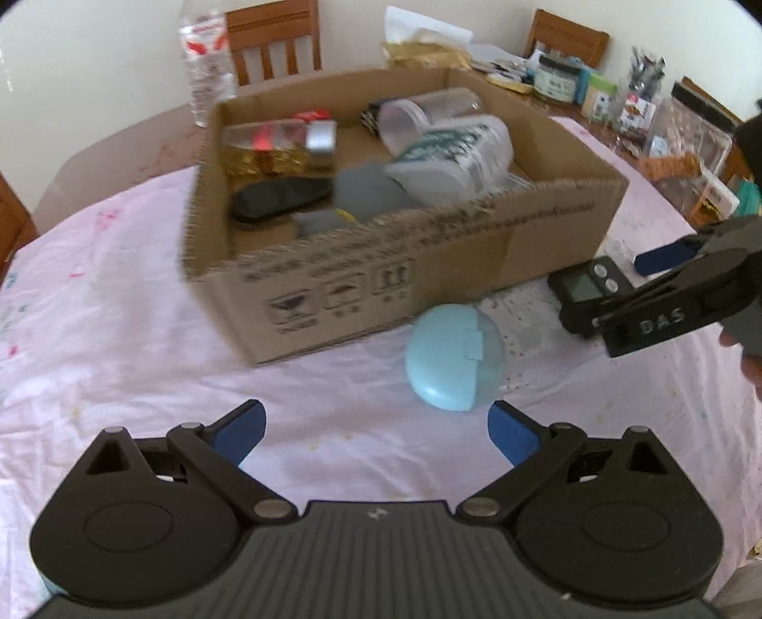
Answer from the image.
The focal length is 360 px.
Estimate the round light-blue case's real width, not how big it looks in the image.
[A] 9.0 cm
[B] 15.9 cm
[C] 5.1 cm
C

How far apart are the round light-blue case at pixel (452, 357) and the open cardboard box at pixel (381, 267) in real space, point to point?
[A] 1.7 cm
[B] 3.1 cm
[C] 5.5 cm
[D] 0.9 cm
C

Let me know the depth of the open cardboard box.
[A] 4.4 cm
[B] 8.2 cm
[C] 15.4 cm
[D] 2.3 cm
C

